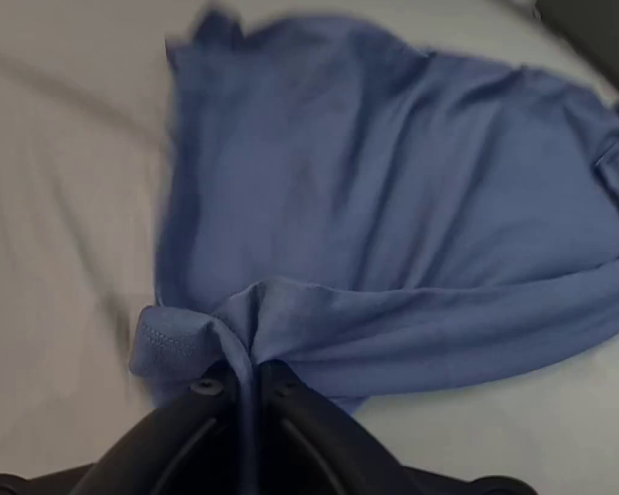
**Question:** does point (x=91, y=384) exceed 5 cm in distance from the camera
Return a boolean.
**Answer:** True

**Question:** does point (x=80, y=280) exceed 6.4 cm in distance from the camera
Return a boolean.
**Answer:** True

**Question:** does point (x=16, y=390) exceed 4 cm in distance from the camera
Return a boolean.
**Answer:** True

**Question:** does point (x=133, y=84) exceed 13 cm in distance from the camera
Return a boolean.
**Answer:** True

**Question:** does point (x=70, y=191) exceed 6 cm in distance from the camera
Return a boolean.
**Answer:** True

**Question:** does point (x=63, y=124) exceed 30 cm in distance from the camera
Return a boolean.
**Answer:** False

